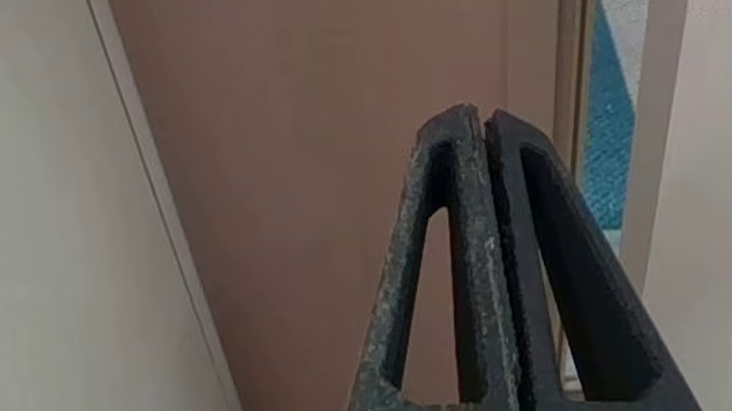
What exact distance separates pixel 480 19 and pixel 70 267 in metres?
0.339

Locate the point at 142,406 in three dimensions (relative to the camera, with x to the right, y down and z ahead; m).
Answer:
(-0.150, 0.135, 0.608)

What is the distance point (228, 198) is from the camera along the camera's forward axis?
771mm

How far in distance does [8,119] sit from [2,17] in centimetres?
5.5

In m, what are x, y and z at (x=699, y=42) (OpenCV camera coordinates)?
(0.180, -0.088, 0.465)

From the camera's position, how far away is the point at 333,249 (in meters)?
0.817

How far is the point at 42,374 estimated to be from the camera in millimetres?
475

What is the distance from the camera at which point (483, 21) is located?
2.151 ft

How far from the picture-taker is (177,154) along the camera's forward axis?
0.737 meters

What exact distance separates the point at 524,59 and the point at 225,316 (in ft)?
1.275

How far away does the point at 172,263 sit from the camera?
70.9 centimetres

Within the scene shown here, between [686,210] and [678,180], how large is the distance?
25 millimetres

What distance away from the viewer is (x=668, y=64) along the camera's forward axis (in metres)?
0.502

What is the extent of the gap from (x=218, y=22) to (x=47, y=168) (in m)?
0.207

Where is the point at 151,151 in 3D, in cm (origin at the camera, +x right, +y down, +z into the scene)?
(-16.6, -4.3, 69.6)

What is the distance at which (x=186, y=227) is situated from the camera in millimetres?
788

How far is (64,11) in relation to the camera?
1.837ft
